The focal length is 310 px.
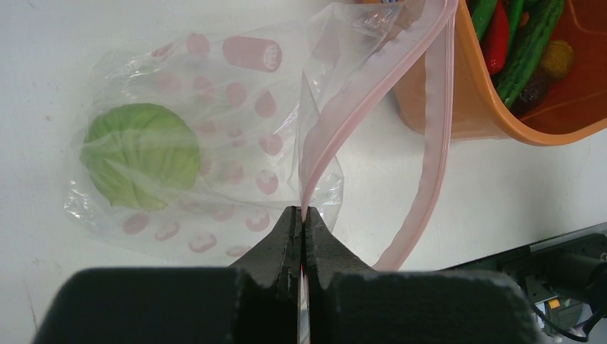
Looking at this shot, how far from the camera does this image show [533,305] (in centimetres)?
43.5

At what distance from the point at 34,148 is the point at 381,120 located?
15.05 inches

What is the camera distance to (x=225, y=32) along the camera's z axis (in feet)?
1.164

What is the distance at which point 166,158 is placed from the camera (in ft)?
1.043

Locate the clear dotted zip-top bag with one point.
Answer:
(236,122)

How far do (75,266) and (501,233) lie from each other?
519 mm

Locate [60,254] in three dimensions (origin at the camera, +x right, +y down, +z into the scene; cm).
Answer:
(-25.5, 7.8, 31.3)

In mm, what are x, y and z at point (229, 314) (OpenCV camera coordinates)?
(-8, 14, 32)

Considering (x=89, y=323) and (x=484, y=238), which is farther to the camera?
(x=484, y=238)

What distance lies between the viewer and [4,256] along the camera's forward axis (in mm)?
304

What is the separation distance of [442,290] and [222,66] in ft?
1.186

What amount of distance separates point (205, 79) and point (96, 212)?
0.181 meters

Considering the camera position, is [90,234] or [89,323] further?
[90,234]

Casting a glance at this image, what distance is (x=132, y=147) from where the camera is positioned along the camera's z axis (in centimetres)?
30.3

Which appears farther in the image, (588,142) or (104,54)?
(588,142)

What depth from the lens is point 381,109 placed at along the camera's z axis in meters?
0.391

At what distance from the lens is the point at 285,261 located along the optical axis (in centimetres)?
8.3

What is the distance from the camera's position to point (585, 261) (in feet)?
1.322
